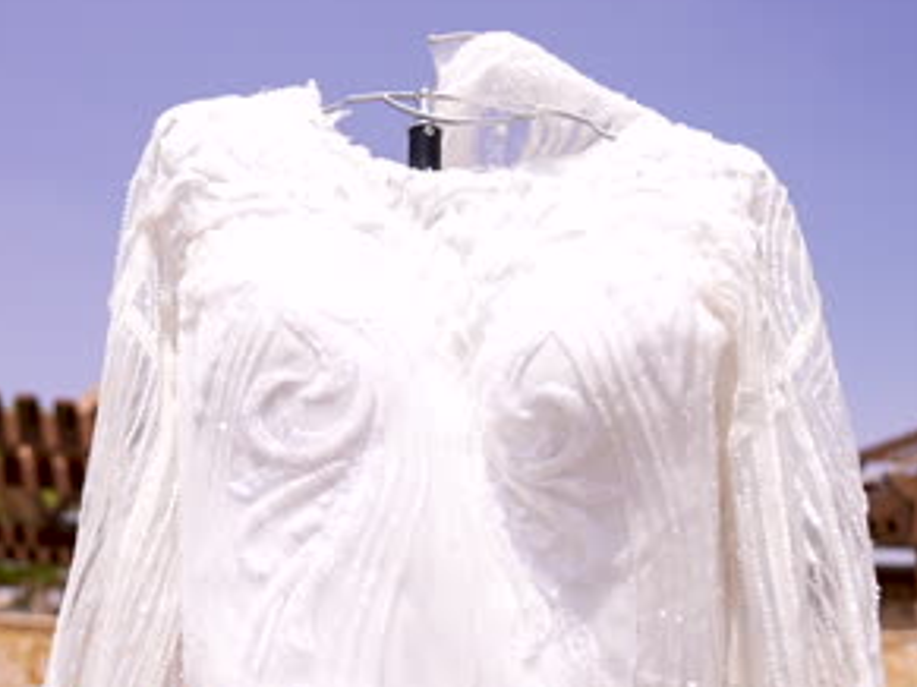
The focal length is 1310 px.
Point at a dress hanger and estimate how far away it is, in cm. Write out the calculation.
Location: (461, 121)
Edges: (326, 105), (612, 133)
Size in pixels = sqrt((612 - 326)^2 + (133 - 105)^2) = 287 px
Actual size: about 18.5 cm
Depth = focal length * actual size / size in pixels = 1310 * 18.5 / 287 = 84.4 cm
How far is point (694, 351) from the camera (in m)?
0.672
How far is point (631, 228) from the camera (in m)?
0.713
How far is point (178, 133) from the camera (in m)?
0.773
